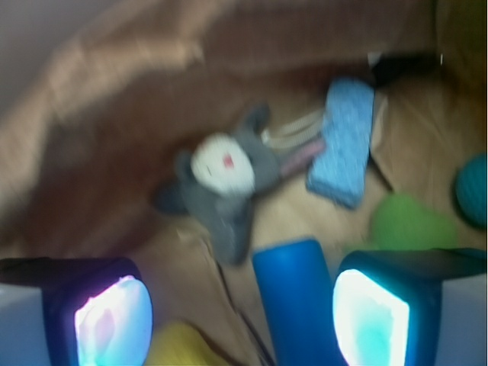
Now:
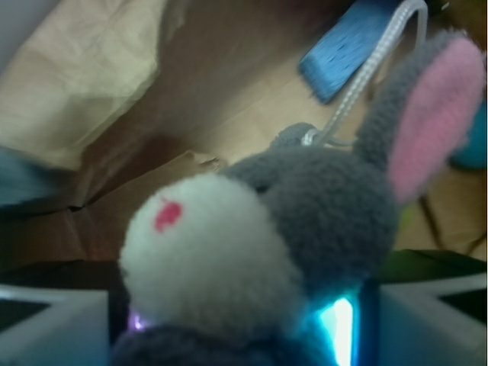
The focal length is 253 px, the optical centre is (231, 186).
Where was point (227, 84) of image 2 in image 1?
hidden
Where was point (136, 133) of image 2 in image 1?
[122, 214]
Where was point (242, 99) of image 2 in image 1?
hidden
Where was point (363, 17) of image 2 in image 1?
[351, 82]
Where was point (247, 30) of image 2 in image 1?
[232, 106]
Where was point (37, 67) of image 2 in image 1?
out of view
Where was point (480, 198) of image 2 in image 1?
out of view
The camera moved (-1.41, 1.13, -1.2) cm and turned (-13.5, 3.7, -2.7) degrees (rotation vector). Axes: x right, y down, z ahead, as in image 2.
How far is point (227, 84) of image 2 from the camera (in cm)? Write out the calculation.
Match in image 1: hidden, so can't triangulate
Depth by eye ≈ 14.9 cm
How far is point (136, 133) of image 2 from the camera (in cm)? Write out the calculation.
Match in image 1: (122, 214)
Lens distortion: small
With the camera's turn undone = (122, 214) rotated by (13.5, -3.7, 2.7) degrees = (102, 148)
Shift in x = 102 − 136 = -34 px
Pixels from centre = 102 − 231 = -129 px
Depth = (focal length × move right − pixels from centre × move ahead) ÷ shift = (253 × (-1.41) − (-129) × (-1.2)) ÷ (-34) = (-356.73 − 154.8) ÷ (-34) = -511.53 ÷ (-34) = 15.0 cm
